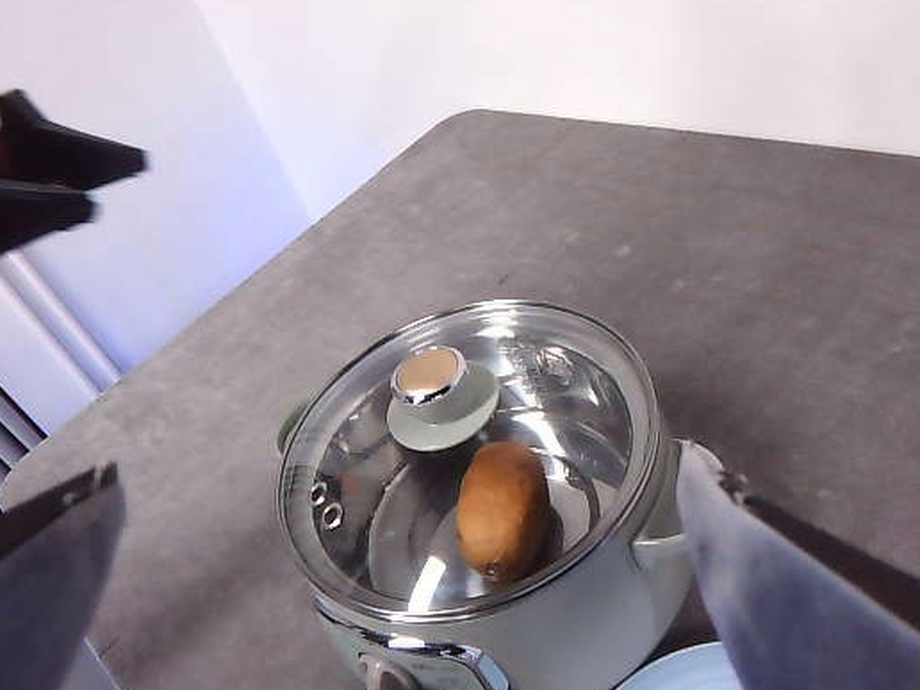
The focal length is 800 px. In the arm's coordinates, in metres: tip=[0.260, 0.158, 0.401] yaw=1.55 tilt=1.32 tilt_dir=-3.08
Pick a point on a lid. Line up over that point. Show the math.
Lid: pixel (530, 375)
Spot straight below the gripper: below the picture
Offset right in the picture ≈ 0.008 m
Offset up in the picture ≈ 0.340 m
Picture right, in the arm's axes = (cos(yaw), sin(yaw)) = (cos(1.55), sin(1.55)) = (0.021, 1.000)
Picture up, in the arm's axes = (-sin(yaw), cos(yaw)) = (-1.000, 0.021)
Move = offset right · picture right + offset up · picture up = 0.008 · (0.021, 1.000) + 0.340 · (-1.000, 0.021) = (-0.340, 0.015) m
Goal = tip + move = (0.260, 0.158) + (-0.340, 0.015) = (-0.080, 0.173) m
Length of the move = √((-0.340)² + 0.015²) = 0.340 m
Lined up already (within 0.02 m)? 0.340 ≥ 0.02, so no
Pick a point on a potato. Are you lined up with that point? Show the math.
Potato: pixel (503, 500)
Spot straight below the gripper: below the picture
Offset right in the picture ≈ -0.021 m
Offset up in the picture ≈ 0.234 m
Picture right, in the arm's axes = (cos(yaw), sin(yaw)) = (cos(1.55), sin(1.55)) = (0.021, 1.000)
Picture up, in the arm's axes = (-sin(yaw), cos(yaw)) = (-1.000, 0.021)
Move = offset right · picture right + offset up · picture up = -0.021 · (0.021, 1.000) + 0.234 · (-1.000, 0.021) = (-0.234, -0.016) m
Goal = tip + move = (0.260, 0.158) + (-0.234, -0.016) = (0.026, 0.142) m
Length of the move = √((-0.234)² + (-0.016)²) = 0.235 m
Lined up (within 0.02 m)? 0.235 ≥ 0.02, so no
